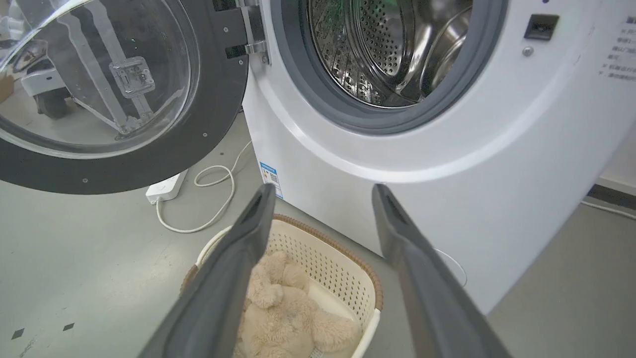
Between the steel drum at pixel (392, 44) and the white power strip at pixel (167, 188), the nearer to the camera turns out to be the steel drum.
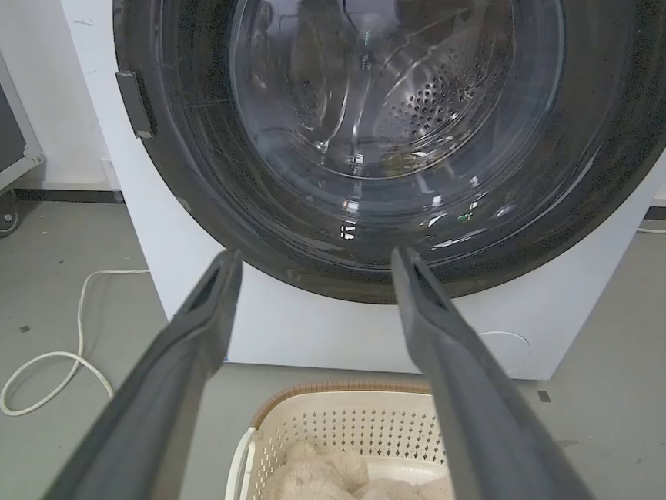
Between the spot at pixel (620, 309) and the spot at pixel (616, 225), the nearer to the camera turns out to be the spot at pixel (616, 225).
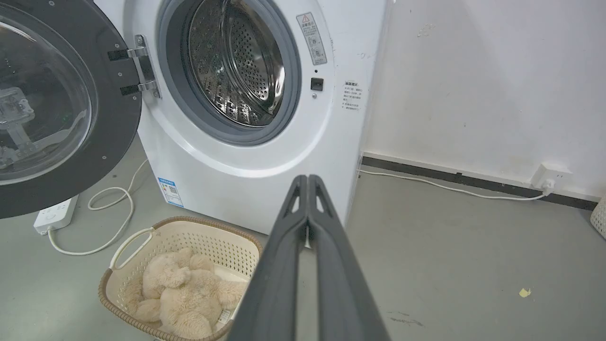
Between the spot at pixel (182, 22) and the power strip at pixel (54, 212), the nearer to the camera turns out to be the spot at pixel (182, 22).
